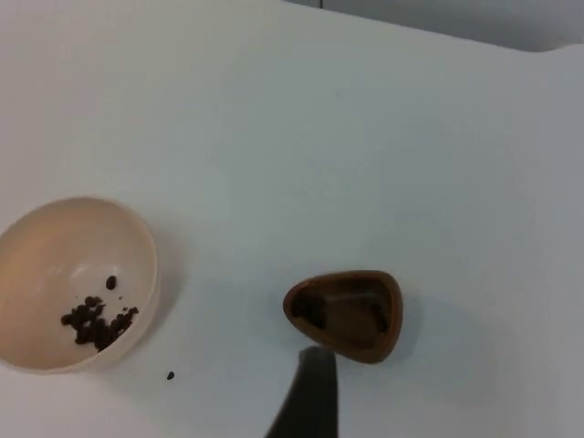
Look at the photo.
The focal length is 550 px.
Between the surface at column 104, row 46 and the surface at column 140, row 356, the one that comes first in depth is the surface at column 140, row 356.
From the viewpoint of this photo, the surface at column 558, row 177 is 51.4 centimeters away.
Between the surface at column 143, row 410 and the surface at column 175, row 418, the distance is 2.8 centimeters.
